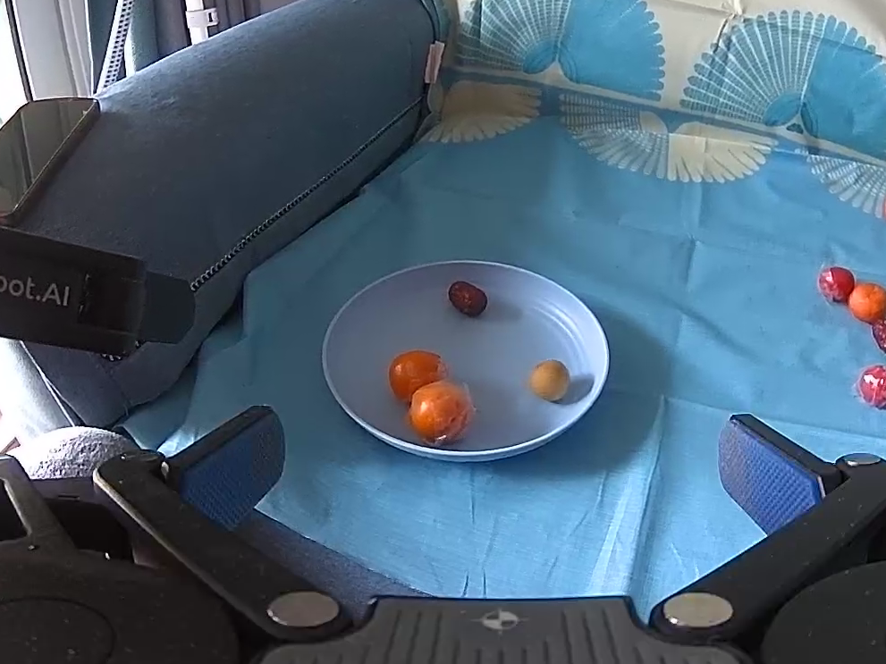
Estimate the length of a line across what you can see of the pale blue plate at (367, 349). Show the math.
True span ≈ 19.3 cm
Edge pixels: (322, 361), (609, 361)
Span in the image = 609 − 322 = 287 px
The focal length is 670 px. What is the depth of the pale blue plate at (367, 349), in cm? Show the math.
Distance from the camera = focal length × true span ÷ span in the image = 670 × 19.3 ÷ 287 = 45.1 cm
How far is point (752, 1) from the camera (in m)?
0.69
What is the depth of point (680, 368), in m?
0.47
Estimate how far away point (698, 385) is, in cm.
45.8
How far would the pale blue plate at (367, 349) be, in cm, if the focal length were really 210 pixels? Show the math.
Distance from the camera = focal length × true span ÷ span in the image = 210 × 19.3 ÷ 287 = 14.1 cm
